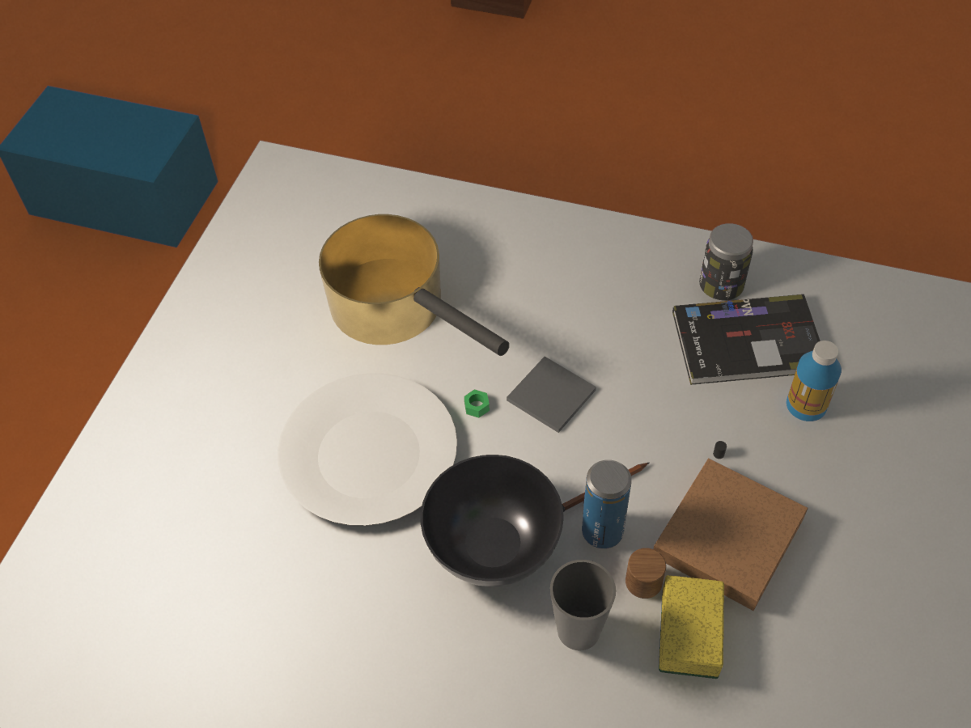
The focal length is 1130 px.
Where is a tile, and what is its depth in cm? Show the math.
Pixel: (551, 394)
Edges: (525, 377), (578, 410)
Apparent size = √((578 − 525)² + (410 − 377)²) = 62 px
Physical size ≈ 8.8 cm
Distance = focal length × physical size / apparent size = 1130 × 8.8 / 62 = 160.4 cm
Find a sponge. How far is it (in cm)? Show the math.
Pixel: (692, 627)
Edges: (690, 675), (694, 578)
Apparent size = √((694 − 690)² + (675 − 578)²) = 97 px
Physical size ≈ 11.3 cm
Distance = focal length × physical size / apparent size = 1130 × 11.3 / 97 = 131.6 cm
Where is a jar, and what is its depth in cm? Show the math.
Pixel: (727, 261)
Edges: (717, 298), (735, 224)
Apparent size = √((735 − 717)² + (298 − 224)²) = 76 px
Physical size ≈ 11.1 cm
Distance = focal length × physical size / apparent size = 1130 × 11.1 / 76 = 165.0 cm
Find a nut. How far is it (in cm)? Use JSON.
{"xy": [473, 398], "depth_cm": 155.2}
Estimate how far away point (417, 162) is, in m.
3.047
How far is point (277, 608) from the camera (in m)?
1.382
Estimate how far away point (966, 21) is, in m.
3.345
